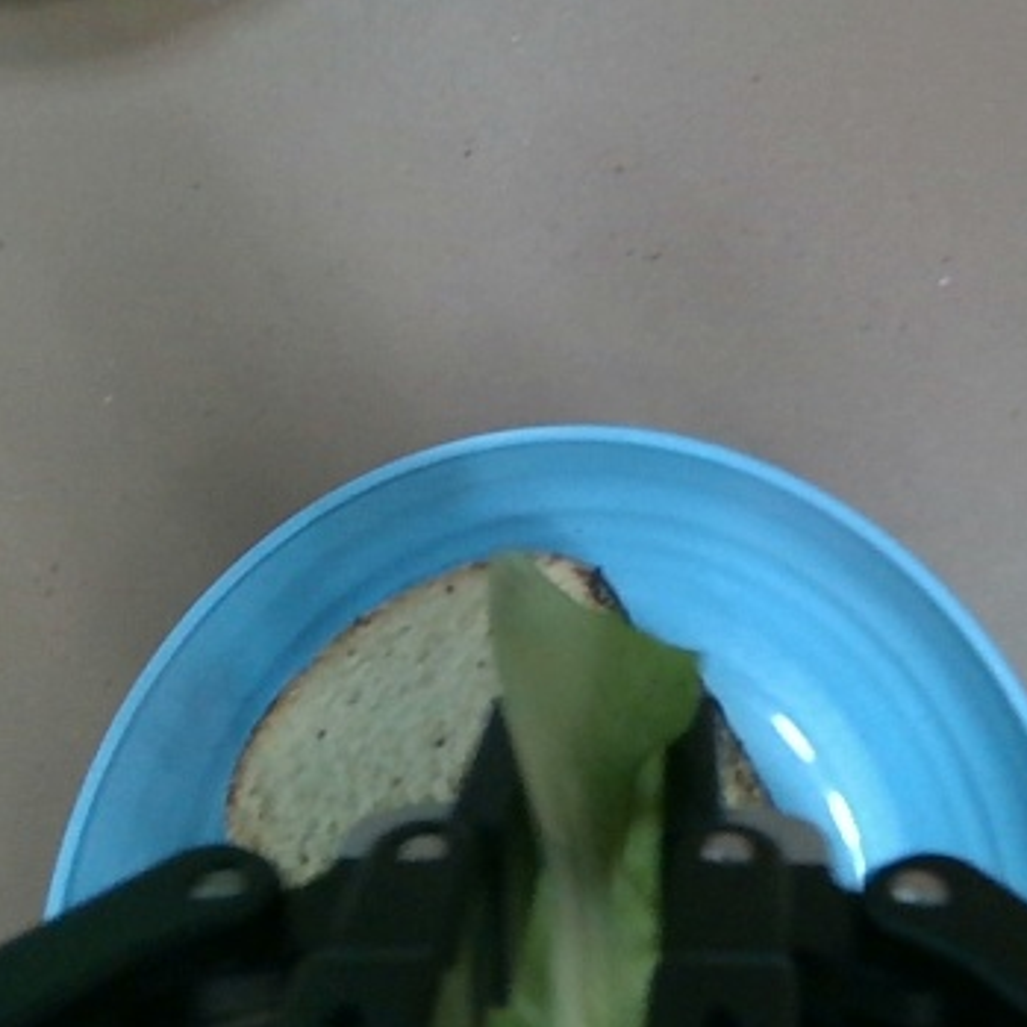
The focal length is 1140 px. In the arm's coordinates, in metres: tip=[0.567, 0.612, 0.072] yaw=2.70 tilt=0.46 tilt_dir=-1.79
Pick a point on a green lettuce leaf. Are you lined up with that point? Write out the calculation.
Green lettuce leaf: pixel (587, 707)
Where the gripper would land: (608, 769)
Offset right in the image ≈ 0.003 m
Offset up in the image ≈ 0.008 m
Image right, in the arm's axes = (cos(yaw), sin(yaw)) = (cos(2.70), sin(2.70)) = (-0.904, 0.427)
Image up, in the arm's axes = (-sin(yaw), cos(yaw)) = (-0.427, -0.904)
Move = offset right × image right + offset up × image up = 0.003 × (-0.904, 0.427) + 0.008 × (-0.427, -0.904) = (-0.006, -0.006) m
Goal = tip + move = (0.567, 0.612) + (-0.006, -0.006) = (0.561, 0.606) m
Distance to move = √((-0.006)² + (-0.006)²) = 0.008 m
Lined up (within 0.02 m)? 0.008 < 0.02, so yes
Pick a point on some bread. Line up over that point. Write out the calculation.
Bread: pixel (372, 719)
Where the gripper would land: (608, 769)
Offset right in the image ≈ -0.057 m
Offset up in the image ≈ 0.008 m
Image right, in the arm's axes = (cos(yaw), sin(yaw)) = (cos(2.70), sin(2.70)) = (-0.904, 0.427)
Image up, in the arm's axes = (-sin(yaw), cos(yaw)) = (-0.427, -0.904)
Move = offset right × image right + offset up × image up = -0.057 × (-0.904, 0.427) + 0.008 × (-0.427, -0.904) = (0.048, -0.032) m
Goal = tip + move = (0.567, 0.612) + (0.048, -0.032) = (0.615, 0.580) m
Distance to move = √(0.048² + (-0.032)²) = 0.058 m
Lined up before moving (within 0.02 m)? 0.058 ≥ 0.02, so no
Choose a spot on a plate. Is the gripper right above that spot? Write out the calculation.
Plate: pixel (916, 616)
Where the gripper would land: (608, 769)
Offset right in the image ≈ 0.051 m
Offset up in the image ≈ 0.026 m
Image right, in the arm's axes = (cos(yaw), sin(yaw)) = (cos(2.70), sin(2.70)) = (-0.904, 0.427)
Image up, in the arm's axes = (-sin(yaw), cos(yaw)) = (-0.427, -0.904)
Move = offset right × image right + offset up × image up = 0.051 × (-0.904, 0.427) + 0.026 × (-0.427, -0.904) = (-0.057, -0.002) m
Goal = tip + move = (0.567, 0.612) + (-0.057, -0.002) = (0.510, 0.610) m
Distance to move = √((-0.057)² + (-0.002)²) = 0.057 m
Lined up (within 0.02 m)? 0.057 ≥ 0.02, so no
